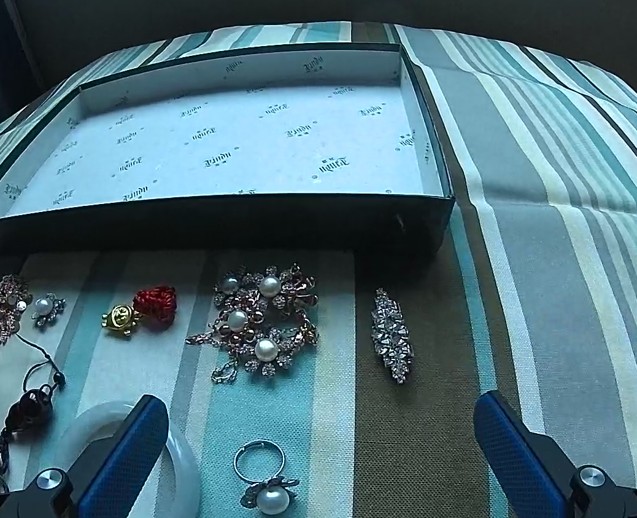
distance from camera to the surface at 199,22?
It's 27.6 inches away.
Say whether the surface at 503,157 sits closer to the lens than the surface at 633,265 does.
no
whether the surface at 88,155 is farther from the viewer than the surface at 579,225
yes
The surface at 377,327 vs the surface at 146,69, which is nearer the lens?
The surface at 377,327, it seems.
